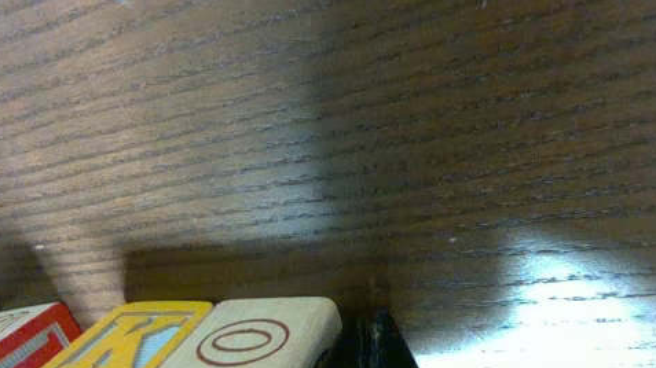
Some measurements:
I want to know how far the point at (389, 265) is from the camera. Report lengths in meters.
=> 0.089 meters
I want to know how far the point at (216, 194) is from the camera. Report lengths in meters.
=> 0.097 meters
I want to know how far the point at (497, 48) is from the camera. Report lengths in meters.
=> 0.069 meters
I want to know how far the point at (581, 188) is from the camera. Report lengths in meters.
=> 0.072 meters
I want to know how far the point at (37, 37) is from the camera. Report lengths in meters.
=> 0.098 meters
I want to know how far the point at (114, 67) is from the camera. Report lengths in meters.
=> 0.094 meters
